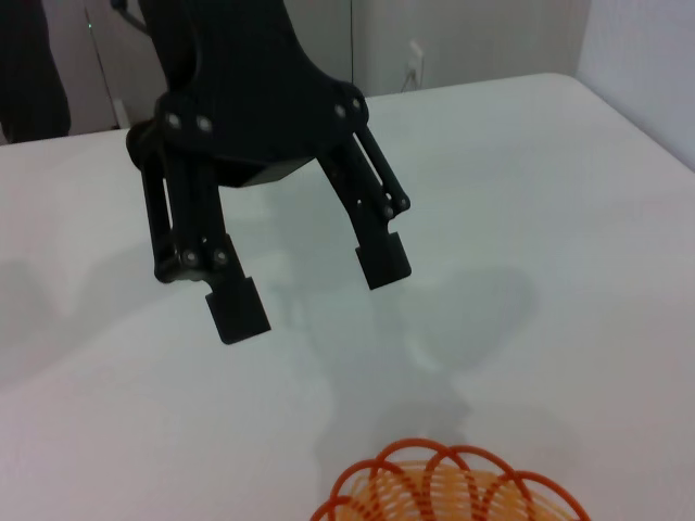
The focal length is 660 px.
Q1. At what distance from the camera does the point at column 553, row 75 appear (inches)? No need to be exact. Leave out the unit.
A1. 29

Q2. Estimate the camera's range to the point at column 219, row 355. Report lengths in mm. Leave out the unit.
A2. 410

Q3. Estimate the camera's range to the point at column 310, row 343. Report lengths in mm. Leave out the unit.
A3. 420

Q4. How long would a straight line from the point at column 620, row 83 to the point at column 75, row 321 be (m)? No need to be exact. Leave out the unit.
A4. 0.55

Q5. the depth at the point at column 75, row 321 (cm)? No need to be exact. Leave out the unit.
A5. 43

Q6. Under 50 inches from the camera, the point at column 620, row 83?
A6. Yes.

